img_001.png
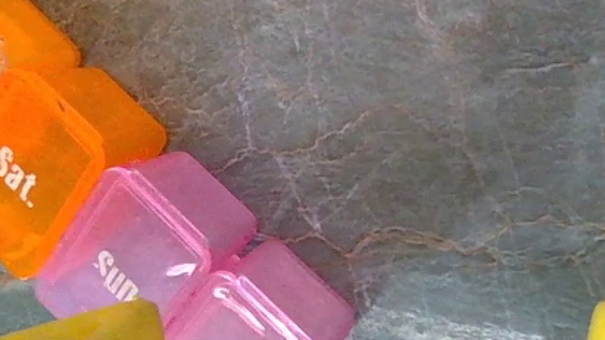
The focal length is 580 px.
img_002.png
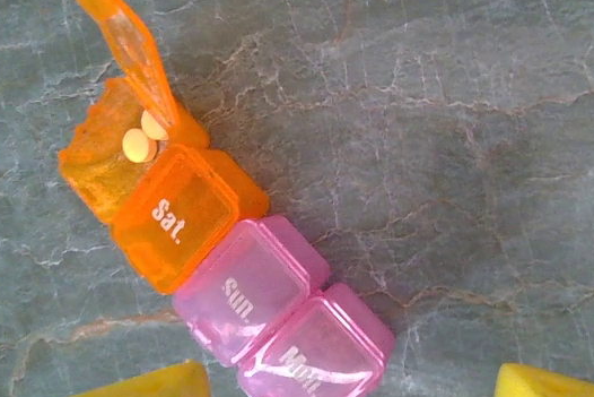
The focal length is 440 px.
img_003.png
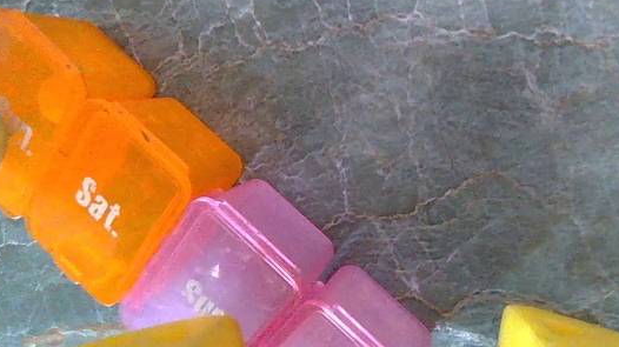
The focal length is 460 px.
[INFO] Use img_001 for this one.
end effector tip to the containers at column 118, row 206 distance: 5.5 centimeters
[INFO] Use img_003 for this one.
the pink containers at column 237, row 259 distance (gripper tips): 3.0 centimeters
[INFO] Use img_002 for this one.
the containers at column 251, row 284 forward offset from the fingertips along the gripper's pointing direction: 3.4 centimeters
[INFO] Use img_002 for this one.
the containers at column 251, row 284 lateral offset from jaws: left by 2.8 centimeters
